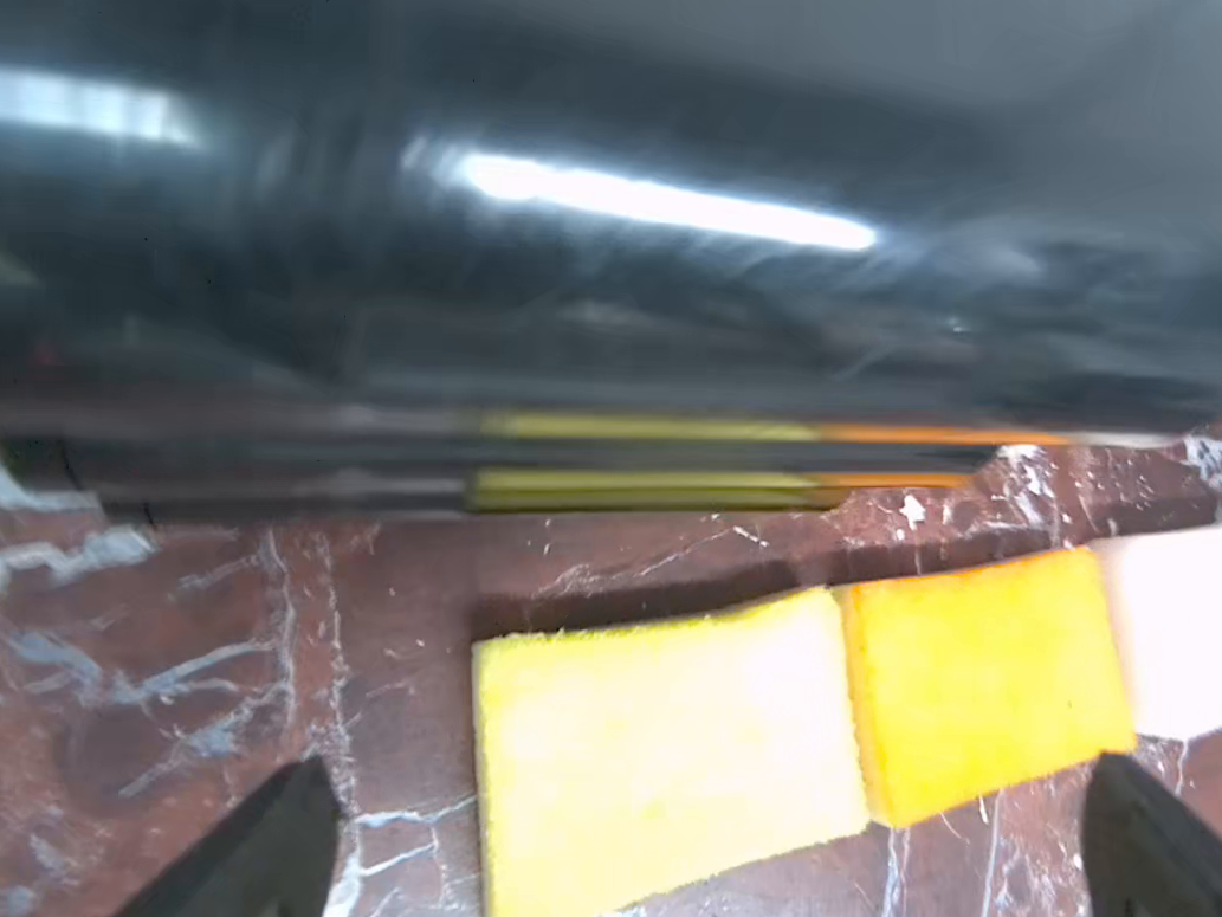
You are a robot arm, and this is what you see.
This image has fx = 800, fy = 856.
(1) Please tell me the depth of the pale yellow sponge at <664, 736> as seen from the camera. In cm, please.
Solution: 22.9 centimetres
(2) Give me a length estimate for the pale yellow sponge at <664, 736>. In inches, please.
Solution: 4.5 inches
